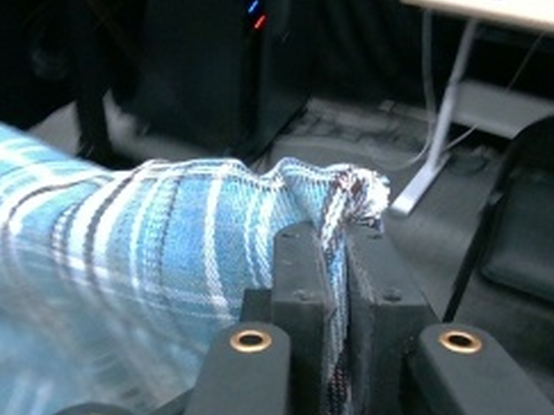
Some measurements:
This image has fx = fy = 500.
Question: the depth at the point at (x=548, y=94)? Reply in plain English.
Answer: The point at (x=548, y=94) sits 182 centimetres from the camera.

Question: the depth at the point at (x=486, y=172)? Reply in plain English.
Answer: The point at (x=486, y=172) sits 211 centimetres from the camera.

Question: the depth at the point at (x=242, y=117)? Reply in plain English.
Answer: The point at (x=242, y=117) sits 188 centimetres from the camera.

